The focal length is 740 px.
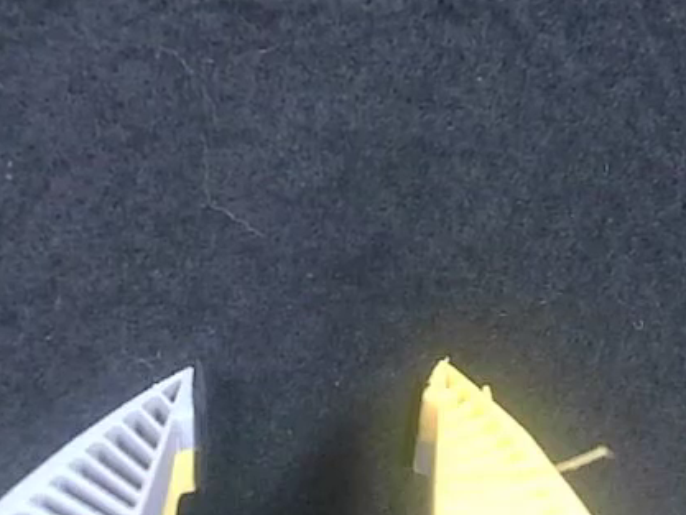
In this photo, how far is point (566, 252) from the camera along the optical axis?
172mm

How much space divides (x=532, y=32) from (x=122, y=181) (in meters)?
0.094

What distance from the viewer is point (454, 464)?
0.106 meters

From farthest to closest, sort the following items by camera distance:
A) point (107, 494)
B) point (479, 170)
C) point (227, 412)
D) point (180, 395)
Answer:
point (479, 170)
point (227, 412)
point (180, 395)
point (107, 494)

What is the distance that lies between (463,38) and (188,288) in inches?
3.09

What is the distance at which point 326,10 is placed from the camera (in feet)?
0.494

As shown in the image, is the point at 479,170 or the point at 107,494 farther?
the point at 479,170

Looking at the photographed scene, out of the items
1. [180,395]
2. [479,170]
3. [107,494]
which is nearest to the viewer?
[107,494]

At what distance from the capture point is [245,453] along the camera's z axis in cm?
14.4

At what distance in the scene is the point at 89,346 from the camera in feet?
0.439

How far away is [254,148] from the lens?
145 mm

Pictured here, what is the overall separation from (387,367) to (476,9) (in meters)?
0.078

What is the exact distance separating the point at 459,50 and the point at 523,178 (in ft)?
0.102

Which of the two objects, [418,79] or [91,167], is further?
[418,79]

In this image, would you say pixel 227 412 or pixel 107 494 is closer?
pixel 107 494

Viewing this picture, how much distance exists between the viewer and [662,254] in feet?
0.594

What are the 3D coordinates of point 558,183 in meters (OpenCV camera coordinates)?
(0.048, -0.016, 0.171)

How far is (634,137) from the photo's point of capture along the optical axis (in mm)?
178

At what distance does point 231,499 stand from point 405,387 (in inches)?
1.69

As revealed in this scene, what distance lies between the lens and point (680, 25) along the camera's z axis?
182 mm

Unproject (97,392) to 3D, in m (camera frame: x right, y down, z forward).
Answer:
(-0.045, 0.025, 0.134)

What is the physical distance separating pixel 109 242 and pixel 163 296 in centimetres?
1.4

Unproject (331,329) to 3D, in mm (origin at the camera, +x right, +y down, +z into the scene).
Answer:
(-2, 15, 151)
